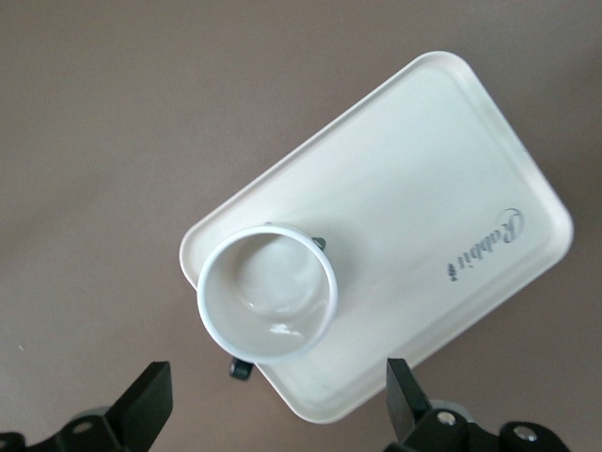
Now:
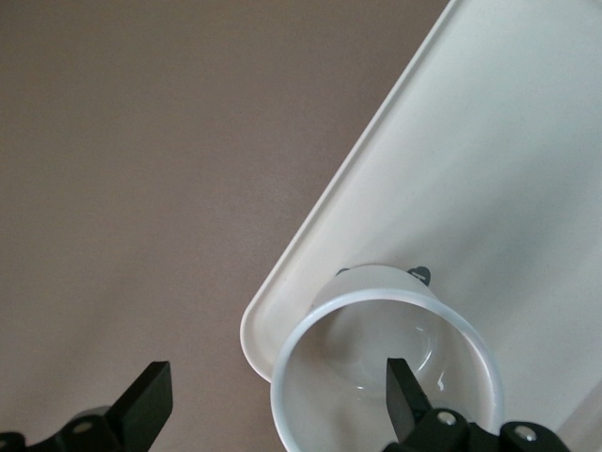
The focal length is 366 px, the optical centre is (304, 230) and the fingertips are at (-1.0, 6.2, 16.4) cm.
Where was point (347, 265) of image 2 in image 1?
[272, 220]
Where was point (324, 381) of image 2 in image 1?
[232, 296]
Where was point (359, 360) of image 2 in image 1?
[258, 287]
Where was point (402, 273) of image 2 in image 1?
[308, 236]
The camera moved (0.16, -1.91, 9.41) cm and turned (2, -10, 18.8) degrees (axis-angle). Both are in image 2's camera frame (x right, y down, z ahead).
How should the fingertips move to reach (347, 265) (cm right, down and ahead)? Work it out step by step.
Same point in image 1: (272, 220)
Lens distortion: small
Corrected for the turn = (272, 220) rotated by (-2, 10, -18.8) degrees = (335, 233)
Shift in y = 233 - 265 = -32 px
Pixels from centre = 233 - 230 = 3 px
Depth = (focal length * move down - pixels from centre * move ahead) / shift = (366 * (-1.91) - 3 * 9.41) / (-32) = (-699.06 - 28.23) / (-32) = -727.29 / (-32) = 22.7 cm
Right of the camera = (x - centre x) * depth / focal length = (347 - 304) * 22.7 / 366 = 2.7 cm
Down from the camera = (y - centre y) * depth / focal length = (265 - 230) * 22.7 / 366 = 2.2 cm
From the fingertips = (right, down, depth) - fingertips = (2.7, 2.2, 22.7) - (-1.0, 6.2, 16.4) = (3.7, -4.0, 6.3) cm
Between the fingers? no
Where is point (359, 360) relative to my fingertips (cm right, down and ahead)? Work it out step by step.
Same point in image 1: (258, 287)
Lens distortion: small
Corrected for the turn = (258, 287) rotated by (-2, 10, -18.8) degrees = (344, 301)
Shift in y = 301 - 360 = -59 px
Pixels from centre = 301 - 230 = 71 px
Depth = (focal length * move down - pixels from centre * move ahead) / shift = (366 * (-1.91) - 71 * 9.41) / (-59) = (-699.06 - 668.11) / (-59) = -1367.17 / (-59) = 23.2 cm
Right of the camera = (x - centre x) * depth / focal length = (359 - 304) * 23.2 / 366 = 3.5 cm
Down from the camera = (y - centre y) * depth / focal length = (360 - 230) * 23.2 / 366 = 8.2 cm
From the fingertips = (right, down, depth) - fingertips = (3.5, 8.2, 23.2) - (-1.0, 6.2, 16.4) = (4.5, 2.0, 6.8) cm
Between the fingers? no
